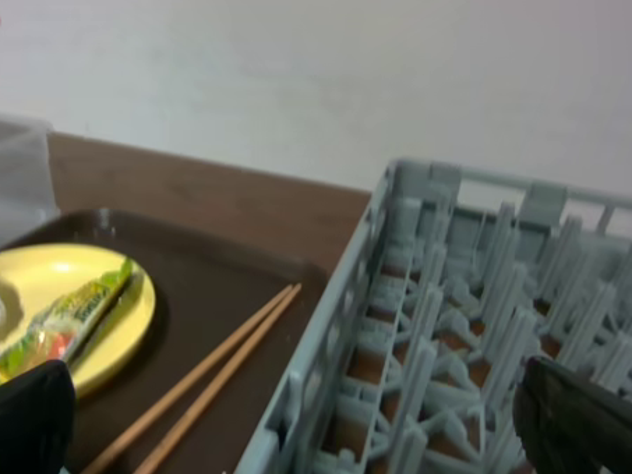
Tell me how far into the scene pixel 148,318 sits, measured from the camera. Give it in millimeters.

Estimated at 332 millimeters.

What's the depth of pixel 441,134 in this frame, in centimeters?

Estimated at 56.9 centimeters.

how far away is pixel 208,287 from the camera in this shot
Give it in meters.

Close to 0.401 meters.

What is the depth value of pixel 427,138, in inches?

Depth: 22.7 inches.

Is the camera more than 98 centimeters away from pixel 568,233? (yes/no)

no

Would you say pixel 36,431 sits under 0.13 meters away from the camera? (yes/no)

yes

